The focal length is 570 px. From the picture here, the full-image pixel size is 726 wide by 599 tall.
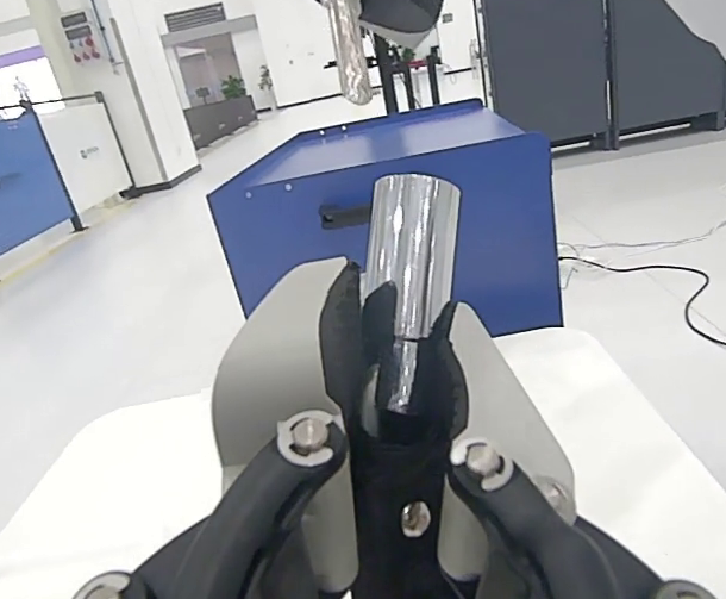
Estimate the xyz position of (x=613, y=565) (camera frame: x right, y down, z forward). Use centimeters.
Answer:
(3.6, 3.8, 7.7)

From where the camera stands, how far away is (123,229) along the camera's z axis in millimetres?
4948

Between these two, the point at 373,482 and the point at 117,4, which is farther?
the point at 117,4

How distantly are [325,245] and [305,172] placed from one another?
0.094 meters

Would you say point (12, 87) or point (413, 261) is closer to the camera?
point (413, 261)

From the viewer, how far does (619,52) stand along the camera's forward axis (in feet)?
11.948

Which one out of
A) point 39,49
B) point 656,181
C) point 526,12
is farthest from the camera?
point 39,49

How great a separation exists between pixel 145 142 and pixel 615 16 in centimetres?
458.5

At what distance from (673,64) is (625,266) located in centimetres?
225.7

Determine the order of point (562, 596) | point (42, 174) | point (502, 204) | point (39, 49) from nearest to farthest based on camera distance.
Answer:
point (562, 596)
point (502, 204)
point (42, 174)
point (39, 49)

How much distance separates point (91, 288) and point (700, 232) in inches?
128.73

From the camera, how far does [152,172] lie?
6177mm

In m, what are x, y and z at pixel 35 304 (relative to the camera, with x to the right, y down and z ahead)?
(-1.941, 0.029, 3.443)

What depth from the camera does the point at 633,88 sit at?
146.97 inches

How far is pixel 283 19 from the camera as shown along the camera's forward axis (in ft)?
22.660

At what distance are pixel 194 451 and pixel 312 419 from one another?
0.534 meters

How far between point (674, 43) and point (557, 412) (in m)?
4.024

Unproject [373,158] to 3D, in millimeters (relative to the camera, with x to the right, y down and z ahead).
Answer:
(12, -169, 693)

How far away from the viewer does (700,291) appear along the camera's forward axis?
1.904 metres

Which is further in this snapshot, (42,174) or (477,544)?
(42,174)

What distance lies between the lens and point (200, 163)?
6989mm

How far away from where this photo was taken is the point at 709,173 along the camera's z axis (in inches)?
120.81

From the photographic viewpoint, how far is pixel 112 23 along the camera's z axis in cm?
527.5
